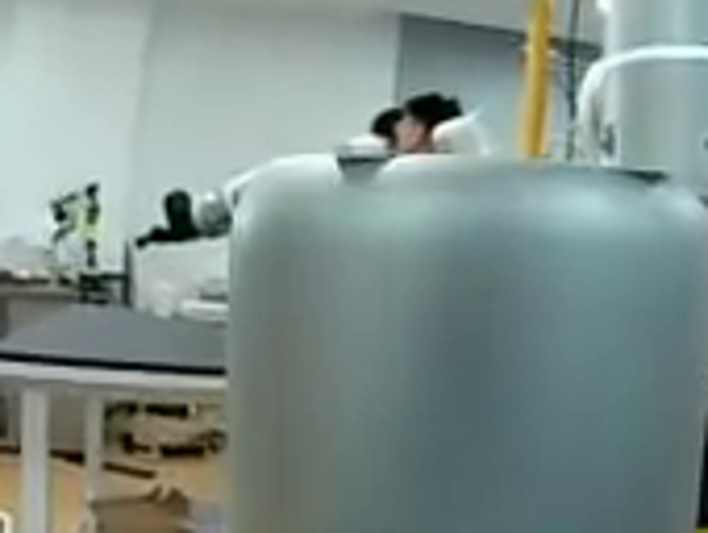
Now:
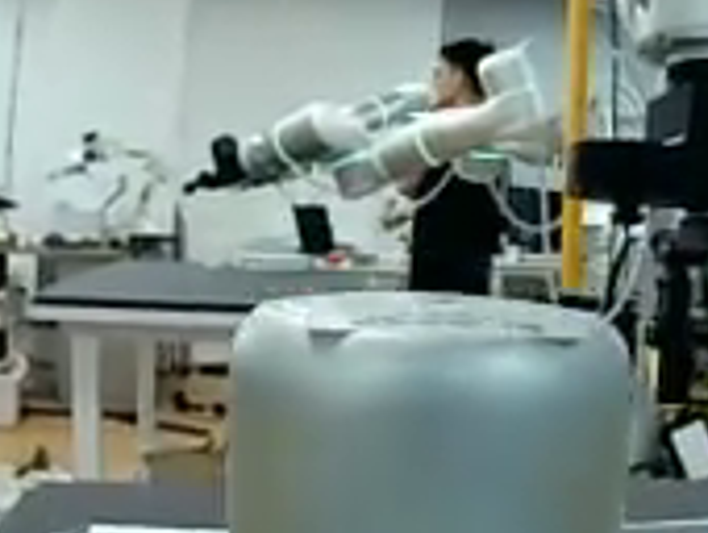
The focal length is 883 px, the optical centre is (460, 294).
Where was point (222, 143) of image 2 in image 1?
[176, 198]
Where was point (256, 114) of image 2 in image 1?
[209, 162]
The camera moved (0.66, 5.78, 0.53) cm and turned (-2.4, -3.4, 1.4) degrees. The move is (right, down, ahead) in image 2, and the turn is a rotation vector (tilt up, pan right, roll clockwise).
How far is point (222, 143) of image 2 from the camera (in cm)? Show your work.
In image 1: (176, 198)
Lens distortion: too large to triangulate
Estimated depth ≈ 182.1 cm
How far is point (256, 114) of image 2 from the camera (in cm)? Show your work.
In image 1: (209, 162)
Lens distortion: too large to triangulate
Estimated depth ≈ 502.0 cm
